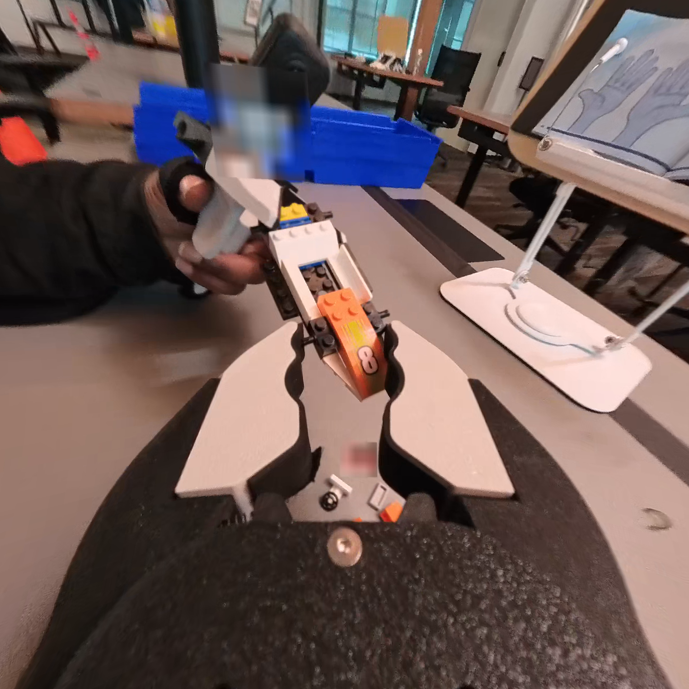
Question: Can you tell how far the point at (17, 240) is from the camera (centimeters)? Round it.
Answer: 22

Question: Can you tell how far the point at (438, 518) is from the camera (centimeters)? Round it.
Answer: 7

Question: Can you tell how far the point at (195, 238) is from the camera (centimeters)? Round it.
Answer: 17

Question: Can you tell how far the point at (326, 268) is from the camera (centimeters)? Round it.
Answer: 15

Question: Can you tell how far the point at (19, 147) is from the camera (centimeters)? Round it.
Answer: 151

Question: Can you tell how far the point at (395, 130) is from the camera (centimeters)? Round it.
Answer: 76

